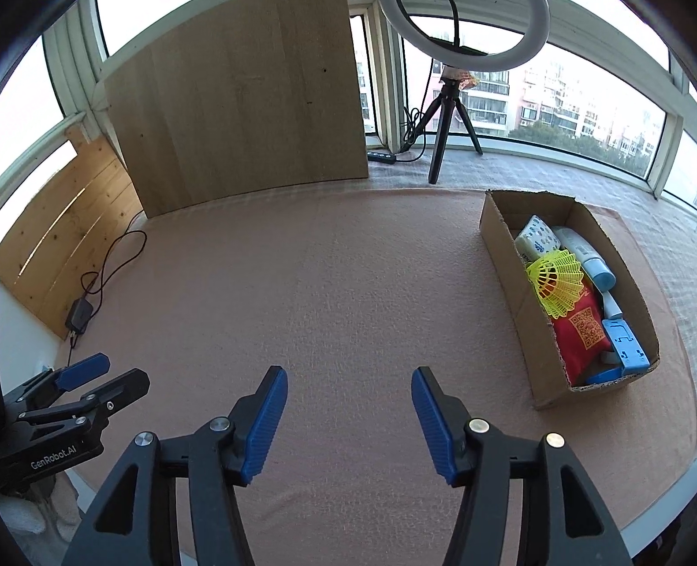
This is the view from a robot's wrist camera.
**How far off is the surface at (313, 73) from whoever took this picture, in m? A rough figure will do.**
0.34 m

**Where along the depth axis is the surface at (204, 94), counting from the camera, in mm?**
355 mm

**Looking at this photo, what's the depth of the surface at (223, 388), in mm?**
250 mm

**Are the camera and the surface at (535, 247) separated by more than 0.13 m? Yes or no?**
Yes

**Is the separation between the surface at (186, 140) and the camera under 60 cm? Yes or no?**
Yes

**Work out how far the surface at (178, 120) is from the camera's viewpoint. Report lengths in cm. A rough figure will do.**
38 cm

